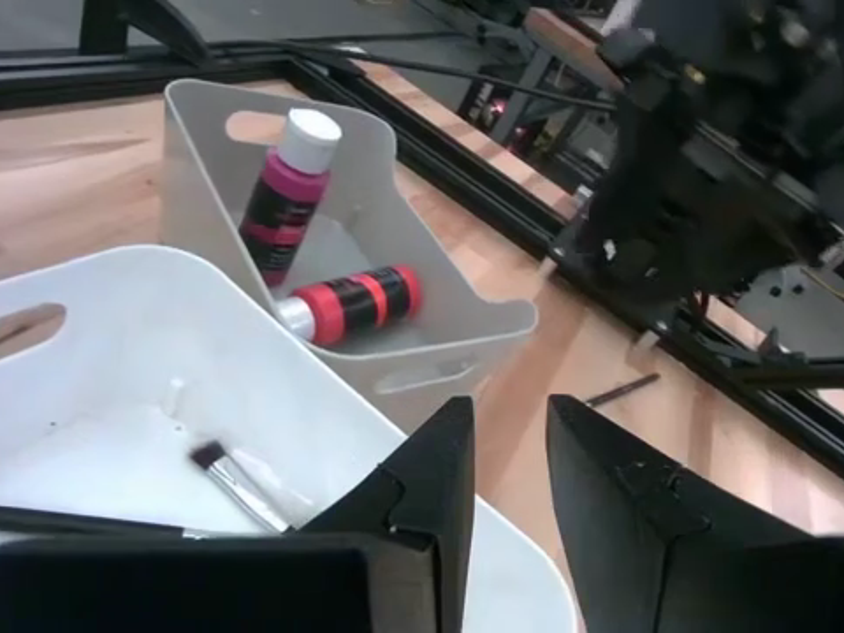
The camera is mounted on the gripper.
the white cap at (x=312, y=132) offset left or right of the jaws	8.5 centimeters to the left.
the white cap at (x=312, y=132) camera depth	27.2 centimeters.
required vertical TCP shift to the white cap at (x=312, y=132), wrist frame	4.8 centimeters up.
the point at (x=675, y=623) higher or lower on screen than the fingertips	Lower.
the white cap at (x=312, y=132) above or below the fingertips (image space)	Above.
